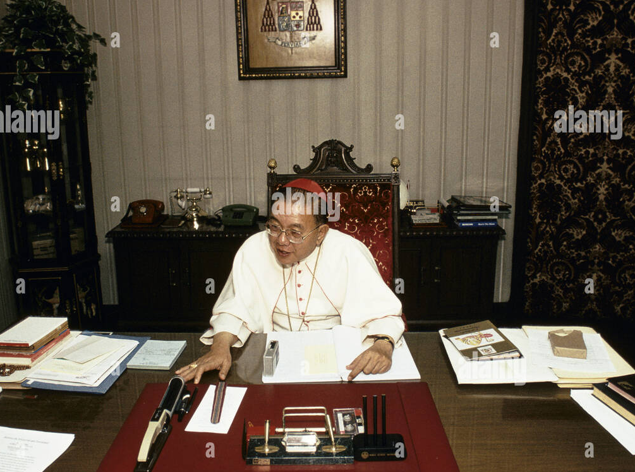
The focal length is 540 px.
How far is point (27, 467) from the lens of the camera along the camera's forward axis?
1.18 meters

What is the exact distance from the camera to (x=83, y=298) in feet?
11.9

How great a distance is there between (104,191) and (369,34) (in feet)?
7.45

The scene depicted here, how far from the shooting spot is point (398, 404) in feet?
4.64

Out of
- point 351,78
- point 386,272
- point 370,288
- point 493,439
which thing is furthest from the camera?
point 351,78

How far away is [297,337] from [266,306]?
0.46 meters

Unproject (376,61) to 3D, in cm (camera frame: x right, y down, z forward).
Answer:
(42, -124, 383)

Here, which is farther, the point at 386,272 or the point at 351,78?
the point at 351,78

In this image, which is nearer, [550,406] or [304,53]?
[550,406]

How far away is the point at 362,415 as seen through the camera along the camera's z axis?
52.7 inches

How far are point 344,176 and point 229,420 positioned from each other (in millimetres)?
1478

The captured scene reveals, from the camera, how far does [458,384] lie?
60.1 inches

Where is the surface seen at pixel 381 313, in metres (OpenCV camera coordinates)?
(0.23, 0.28, 1.96)

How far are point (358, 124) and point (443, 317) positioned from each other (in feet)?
4.94

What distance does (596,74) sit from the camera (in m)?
3.82

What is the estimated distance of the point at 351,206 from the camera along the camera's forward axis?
254 centimetres

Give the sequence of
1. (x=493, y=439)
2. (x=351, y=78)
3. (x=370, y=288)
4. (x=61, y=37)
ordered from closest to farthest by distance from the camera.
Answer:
(x=493, y=439) → (x=370, y=288) → (x=61, y=37) → (x=351, y=78)

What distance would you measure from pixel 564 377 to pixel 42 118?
3214mm

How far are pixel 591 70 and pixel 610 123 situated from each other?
402 millimetres

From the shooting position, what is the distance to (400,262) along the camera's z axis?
3.63m

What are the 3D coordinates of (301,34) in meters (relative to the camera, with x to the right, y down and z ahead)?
(-0.11, -1.41, 3.76)

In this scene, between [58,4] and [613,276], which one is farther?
[613,276]

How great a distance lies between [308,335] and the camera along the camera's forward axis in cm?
184
